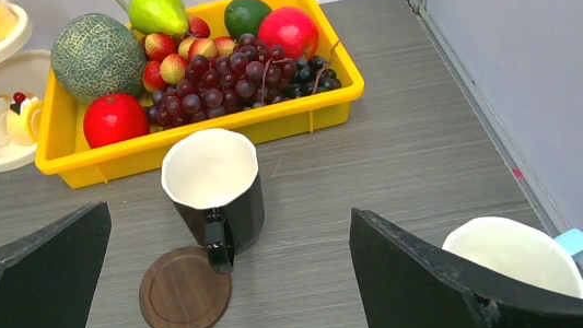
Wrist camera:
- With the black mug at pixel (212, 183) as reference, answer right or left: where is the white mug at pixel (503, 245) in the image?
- Right.
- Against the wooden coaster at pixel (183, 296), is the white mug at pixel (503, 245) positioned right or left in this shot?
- Right.
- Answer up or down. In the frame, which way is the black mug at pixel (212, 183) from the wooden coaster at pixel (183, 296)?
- Up.
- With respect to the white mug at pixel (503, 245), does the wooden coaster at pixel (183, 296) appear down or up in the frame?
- Down.
